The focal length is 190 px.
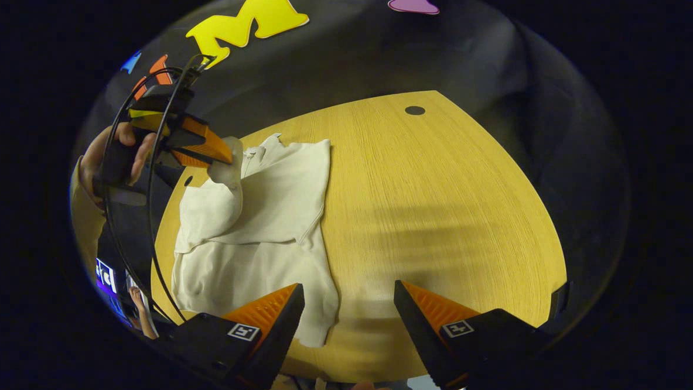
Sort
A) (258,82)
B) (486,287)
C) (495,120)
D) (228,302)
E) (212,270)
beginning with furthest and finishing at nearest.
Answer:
(495,120) > (258,82) > (212,270) > (228,302) > (486,287)

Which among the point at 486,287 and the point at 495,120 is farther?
the point at 495,120

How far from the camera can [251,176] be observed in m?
0.42

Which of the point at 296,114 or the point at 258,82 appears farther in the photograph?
the point at 296,114

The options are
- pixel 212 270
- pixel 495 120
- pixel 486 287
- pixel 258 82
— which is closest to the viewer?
pixel 486 287

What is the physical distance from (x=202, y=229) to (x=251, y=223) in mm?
130

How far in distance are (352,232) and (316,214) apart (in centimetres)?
6.8

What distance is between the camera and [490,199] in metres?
0.24

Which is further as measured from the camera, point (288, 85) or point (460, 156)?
point (288, 85)

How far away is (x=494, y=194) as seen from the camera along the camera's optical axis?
24.4 cm

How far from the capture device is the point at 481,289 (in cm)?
16.8

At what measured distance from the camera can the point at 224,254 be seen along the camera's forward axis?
297mm

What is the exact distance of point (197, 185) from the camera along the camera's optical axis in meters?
0.52

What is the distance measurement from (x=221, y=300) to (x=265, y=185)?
0.937 feet

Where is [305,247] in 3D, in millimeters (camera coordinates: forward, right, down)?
(257, -59, 86)

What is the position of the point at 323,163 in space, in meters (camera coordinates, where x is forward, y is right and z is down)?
(0.369, -0.046, -0.072)

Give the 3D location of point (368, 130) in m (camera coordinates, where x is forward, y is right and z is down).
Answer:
(0.432, 0.054, -0.179)

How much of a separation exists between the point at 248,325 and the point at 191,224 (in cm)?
40.1

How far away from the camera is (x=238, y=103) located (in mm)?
489

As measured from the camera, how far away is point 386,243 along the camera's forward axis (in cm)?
25.2

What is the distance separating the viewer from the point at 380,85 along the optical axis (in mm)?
501

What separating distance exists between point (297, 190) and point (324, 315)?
0.25m

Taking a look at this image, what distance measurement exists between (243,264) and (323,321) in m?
0.18
